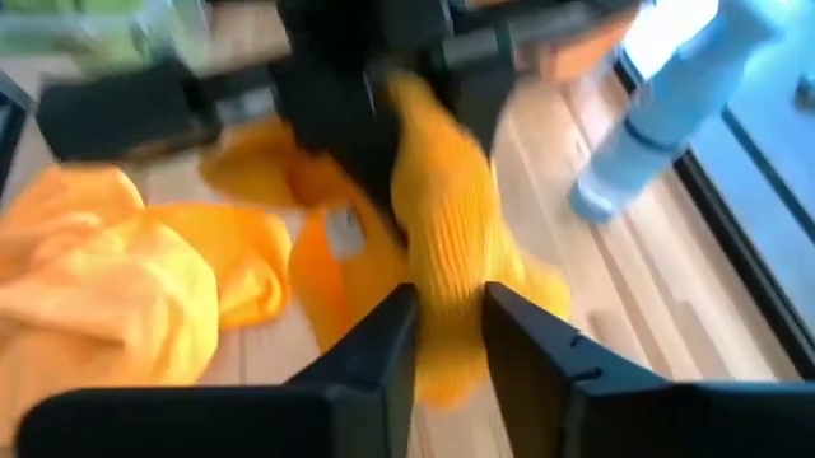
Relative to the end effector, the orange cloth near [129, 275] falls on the left.
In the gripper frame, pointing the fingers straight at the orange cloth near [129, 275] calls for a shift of 24.2 centimeters to the left and 9.5 centimeters down.
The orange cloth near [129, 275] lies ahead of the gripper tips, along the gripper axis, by 20.1 centimeters.
